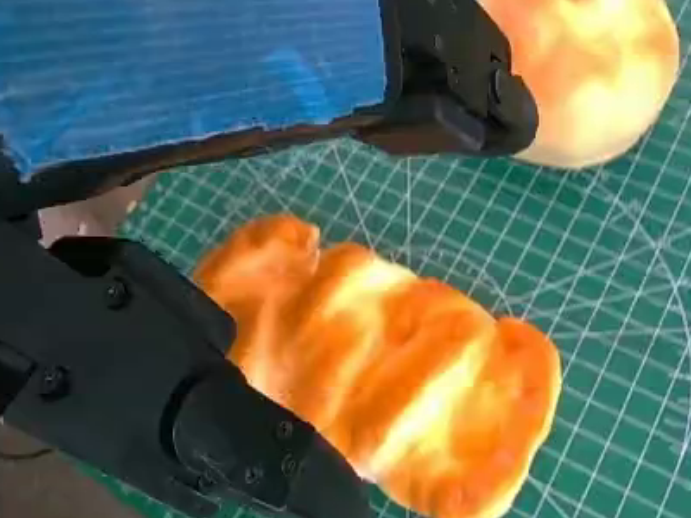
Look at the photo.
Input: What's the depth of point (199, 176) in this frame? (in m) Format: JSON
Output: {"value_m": 0.275}
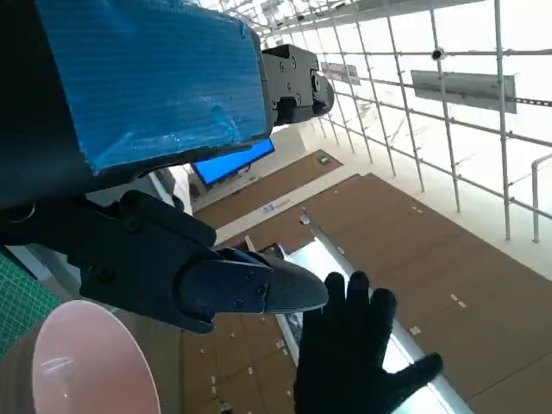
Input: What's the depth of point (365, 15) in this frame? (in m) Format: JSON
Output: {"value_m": 3.774}
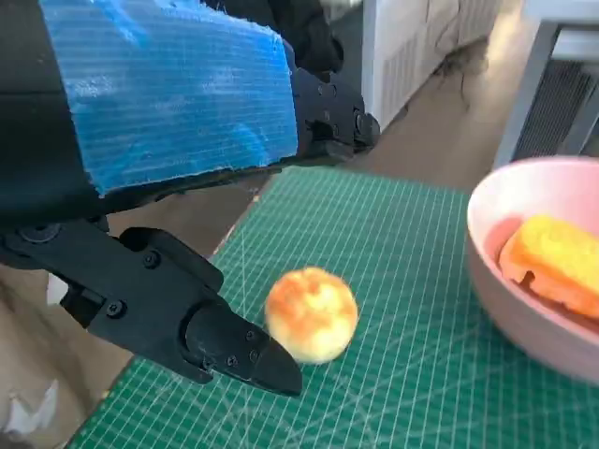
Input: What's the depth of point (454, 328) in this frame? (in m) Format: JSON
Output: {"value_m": 0.311}
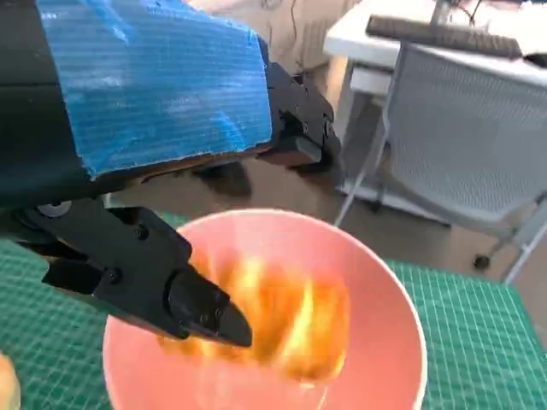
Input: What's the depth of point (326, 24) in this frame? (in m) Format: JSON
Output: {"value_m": 2.196}
